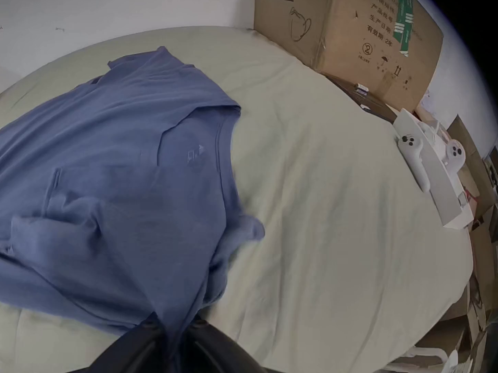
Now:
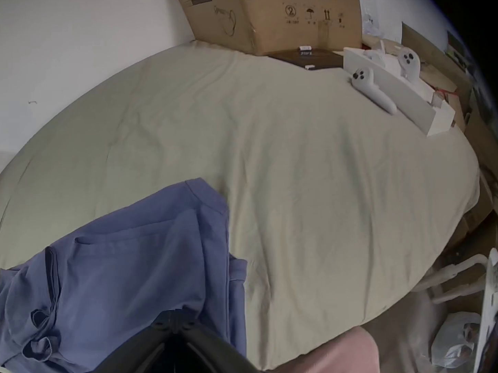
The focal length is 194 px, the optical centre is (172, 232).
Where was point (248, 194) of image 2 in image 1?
[280, 213]
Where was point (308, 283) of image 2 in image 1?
[311, 337]
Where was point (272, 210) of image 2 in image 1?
[301, 242]
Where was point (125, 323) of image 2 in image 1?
[87, 323]
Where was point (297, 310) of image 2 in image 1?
[292, 362]
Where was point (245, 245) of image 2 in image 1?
[262, 272]
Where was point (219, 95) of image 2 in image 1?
[271, 91]
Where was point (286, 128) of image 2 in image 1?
[333, 157]
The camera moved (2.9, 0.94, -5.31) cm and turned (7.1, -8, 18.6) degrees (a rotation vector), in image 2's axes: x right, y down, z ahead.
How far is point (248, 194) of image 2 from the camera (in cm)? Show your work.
Match in image 1: (280, 213)
Lens distortion: too large to triangulate
Depth ≈ 20.1 cm
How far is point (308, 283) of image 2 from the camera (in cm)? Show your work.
Match in image 1: (311, 337)
Lens distortion: too large to triangulate
Depth ≈ 14.2 cm
